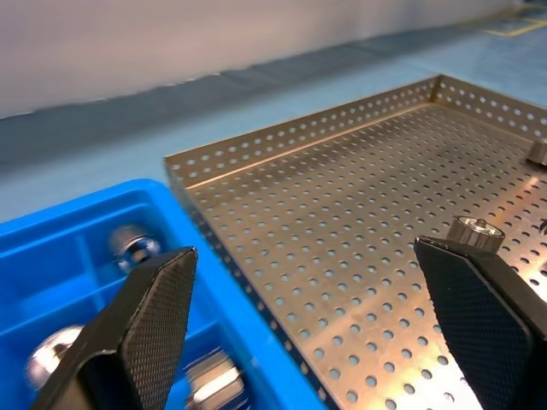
### Checking: how far is pixel (120, 86) from pixel (237, 204)? In metres, please. No need to be exact.
0.35 meters

### Checking: how far is pixel (312, 126) from pixel (362, 132)? In metres, please. No need to be exact.
0.07 meters

### Checking: how far is pixel (296, 285) from pixel (515, 149)? In metres, please. No need to be exact.
0.32 meters

### How far back from the lens is pixel (515, 149)? In metres, please. No need to be exact.
0.38 meters

### Need depth of pixel (312, 126) from the camera. In metres, please. No need to be exact.
0.37 meters

### For this image, determine the depth of pixel (296, 285). In metres, please. No need to be exact.
0.23 meters

### Need depth of pixel (237, 204) from the camera. In metres, please. No need to be exact.
0.30 meters

